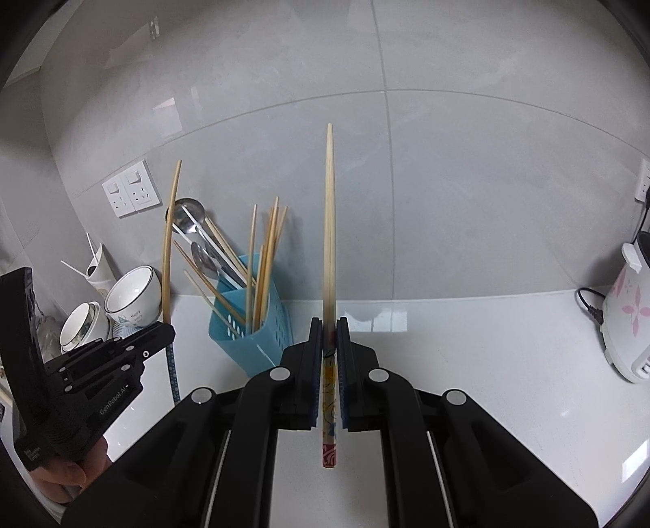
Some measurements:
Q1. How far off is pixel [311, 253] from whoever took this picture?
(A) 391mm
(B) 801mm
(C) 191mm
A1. A

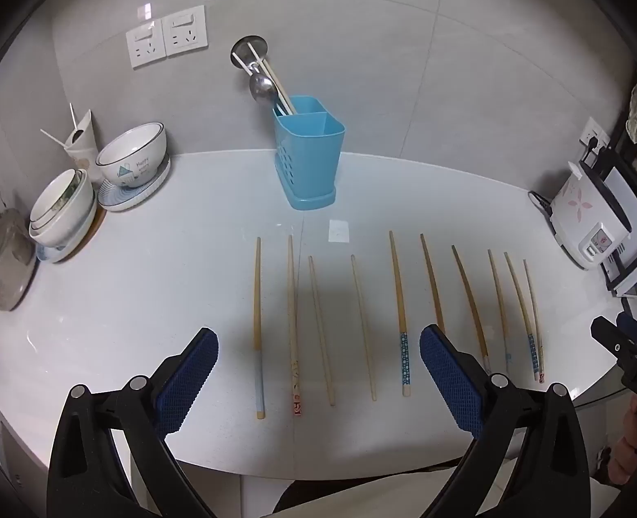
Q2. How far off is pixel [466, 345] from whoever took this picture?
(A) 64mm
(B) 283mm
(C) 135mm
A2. B

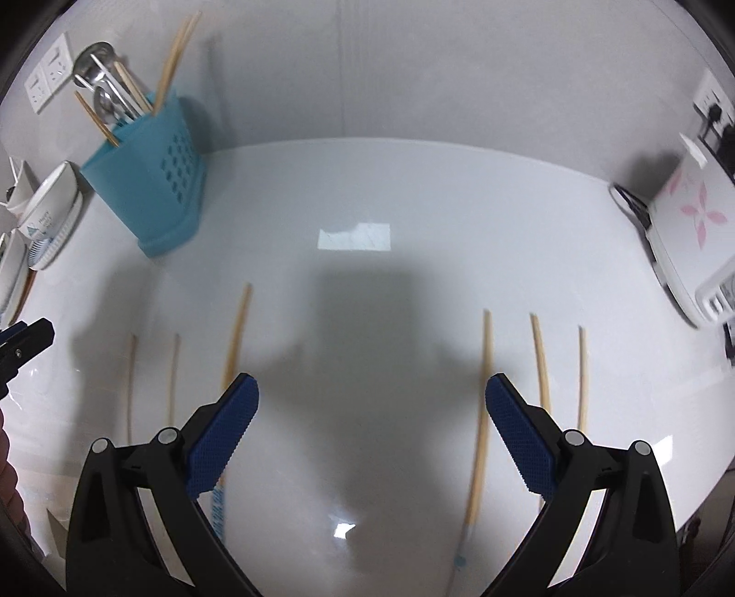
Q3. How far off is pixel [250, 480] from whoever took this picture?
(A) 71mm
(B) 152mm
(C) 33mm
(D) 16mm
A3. B

